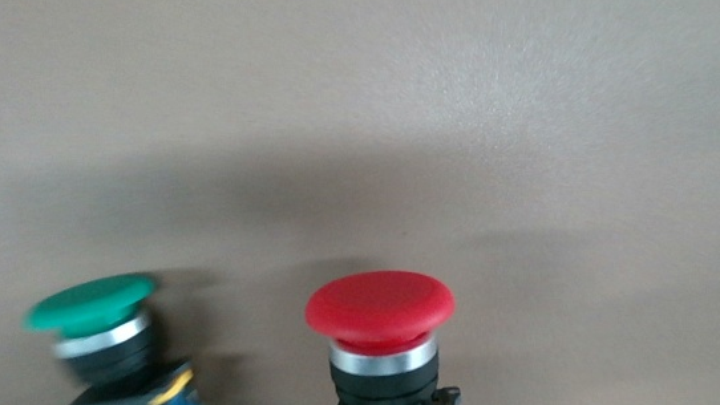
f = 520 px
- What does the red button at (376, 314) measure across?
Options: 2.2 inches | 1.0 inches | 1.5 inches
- 1.5 inches
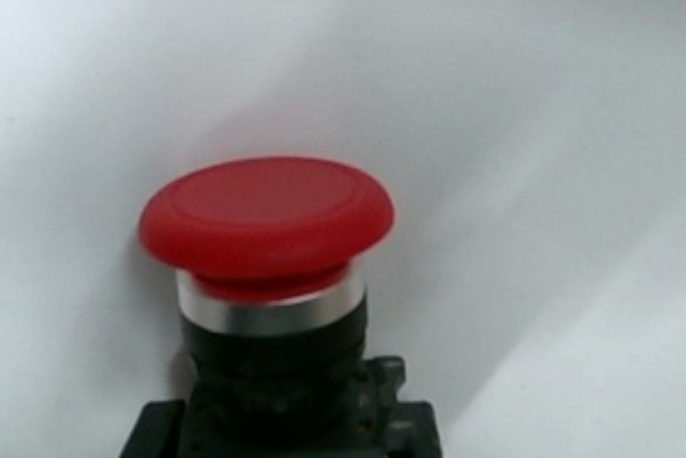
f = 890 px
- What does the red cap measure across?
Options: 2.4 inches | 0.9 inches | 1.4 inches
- 1.4 inches
